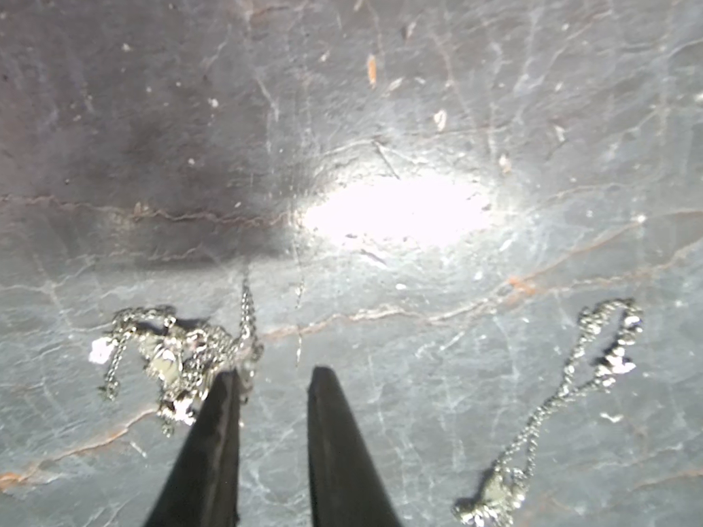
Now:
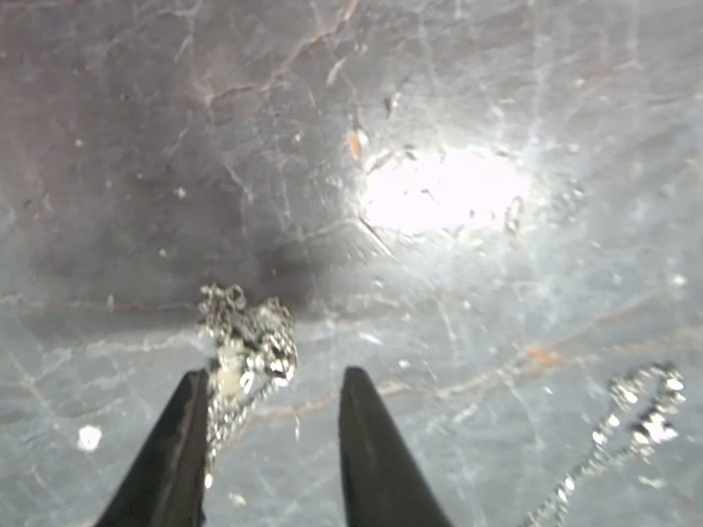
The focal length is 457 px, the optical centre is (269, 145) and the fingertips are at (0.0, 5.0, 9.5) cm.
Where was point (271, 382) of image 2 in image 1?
[279, 300]
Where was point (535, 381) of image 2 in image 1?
[515, 311]
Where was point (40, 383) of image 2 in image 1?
[60, 290]
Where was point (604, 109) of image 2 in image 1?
[585, 52]
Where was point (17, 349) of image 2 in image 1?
[42, 252]
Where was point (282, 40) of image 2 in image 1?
out of view
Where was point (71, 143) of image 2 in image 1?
[119, 47]
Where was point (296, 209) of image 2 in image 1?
[316, 127]
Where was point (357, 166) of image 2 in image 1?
[373, 89]
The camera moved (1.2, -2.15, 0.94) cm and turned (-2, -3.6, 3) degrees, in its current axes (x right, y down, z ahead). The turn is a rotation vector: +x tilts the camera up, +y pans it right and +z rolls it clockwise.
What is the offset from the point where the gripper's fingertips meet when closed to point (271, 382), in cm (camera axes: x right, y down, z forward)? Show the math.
Same point in image 1: (279, 300)
Lens distortion: small
With the camera's turn undone = (279, 300) rotated by (2, 3.6, -3) degrees = (315, 282)
Parallax in y = 282 - 382 = -100 px
Pixels from centre = 282 - 145 = 137 px
Depth = (focal length · move down - pixels from centre · move ahead) / parallax = (457 · (-2.15) - 137 · 0.94) / (-100) = (-982.55 - 128.78) / (-100) = -1111.33 / (-100) = 11.1 cm
Right of the camera ≈ 0.0 cm
Down from the camera ≈ 5.4 cm
Offset = (right, down, depth) - fingertips = (0.0, 5.4, 11.1) - (0.0, 5.0, 9.5) = (0.0, 0.4, 1.6) cm
Between the fingers? maybe
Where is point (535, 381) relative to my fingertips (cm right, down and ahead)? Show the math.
Same point in image 1: (515, 311)
Lens distortion: small
With the camera's turn undone = (515, 311) rotated by (2, 3.6, -3) degrees = (558, 285)
Parallax in y = 285 - 381 = -96 px
Pixels from centre = 285 - 145 = 140 px
Depth = (focal length · move down - pixels from centre · move ahead) / parallax = (457 · (-2.15) - 140 · 0.94) / (-96) = (-982.55 - 131.6) / (-96) = -1114.15 / (-96) = 11.6 cm
Right of the camera ≈ 6.7 cm
Down from the camera ≈ 5.7 cm
Offset = (right, down, depth) - fingertips = (6.7, 5.7, 11.6) - (0.0, 5.0, 9.5) = (6.7, 0.7, 2.1) cm
Between the fingers? no
